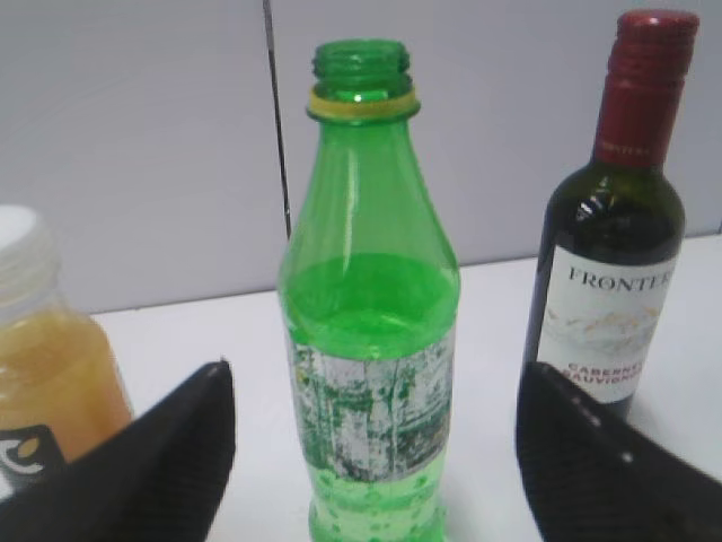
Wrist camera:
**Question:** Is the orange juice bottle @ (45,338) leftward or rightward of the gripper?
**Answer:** left

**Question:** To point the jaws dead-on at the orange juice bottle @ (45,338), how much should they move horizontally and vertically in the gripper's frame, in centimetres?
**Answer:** left 11.5cm; down 2.4cm

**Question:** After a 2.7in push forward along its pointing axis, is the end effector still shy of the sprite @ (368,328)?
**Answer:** no

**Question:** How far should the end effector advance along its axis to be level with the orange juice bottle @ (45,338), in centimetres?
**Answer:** about 7.3cm

